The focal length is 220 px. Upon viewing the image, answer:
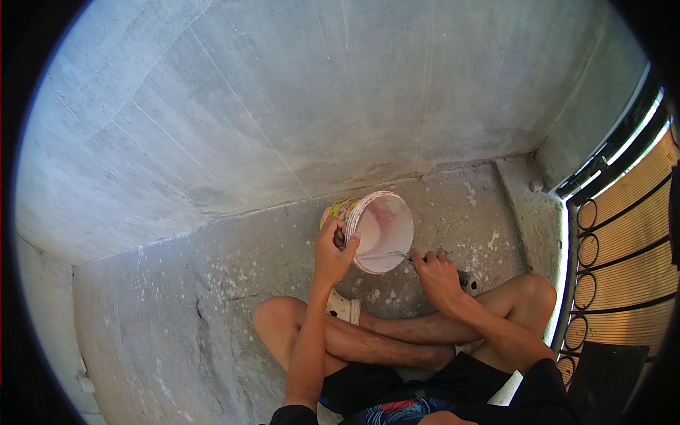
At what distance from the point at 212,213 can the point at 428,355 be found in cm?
77.8

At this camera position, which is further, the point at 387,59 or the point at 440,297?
the point at 440,297

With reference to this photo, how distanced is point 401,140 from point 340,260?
0.29 meters

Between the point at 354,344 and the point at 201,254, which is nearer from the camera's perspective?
the point at 354,344

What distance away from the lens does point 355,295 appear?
1.883 ft

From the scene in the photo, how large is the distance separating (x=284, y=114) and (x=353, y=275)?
43.7 cm

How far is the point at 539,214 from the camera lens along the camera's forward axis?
1.630 feet

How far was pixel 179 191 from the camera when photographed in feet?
1.59

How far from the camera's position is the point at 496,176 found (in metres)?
0.58

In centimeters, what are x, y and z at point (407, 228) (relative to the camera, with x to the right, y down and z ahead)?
(12.6, 2.9, 48.1)

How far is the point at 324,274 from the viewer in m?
0.38

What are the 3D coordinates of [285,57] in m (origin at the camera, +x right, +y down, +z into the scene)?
(-0.094, -0.227, 0.244)

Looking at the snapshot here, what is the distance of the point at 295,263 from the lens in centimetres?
62.6

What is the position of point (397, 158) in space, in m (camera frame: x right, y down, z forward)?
(0.117, -0.143, 0.529)

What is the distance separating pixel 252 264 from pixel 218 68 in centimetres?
57.9

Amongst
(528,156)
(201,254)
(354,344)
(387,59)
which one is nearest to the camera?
(387,59)

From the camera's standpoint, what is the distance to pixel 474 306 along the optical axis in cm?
32.2

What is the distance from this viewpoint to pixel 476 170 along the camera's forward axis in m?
0.60

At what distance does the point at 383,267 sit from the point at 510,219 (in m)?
0.44

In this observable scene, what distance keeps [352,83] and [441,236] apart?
0.45 meters

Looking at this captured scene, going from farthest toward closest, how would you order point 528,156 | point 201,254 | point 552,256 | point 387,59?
point 201,254, point 528,156, point 552,256, point 387,59

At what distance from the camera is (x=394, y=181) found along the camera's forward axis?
629mm

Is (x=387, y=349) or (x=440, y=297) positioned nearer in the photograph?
(x=440, y=297)
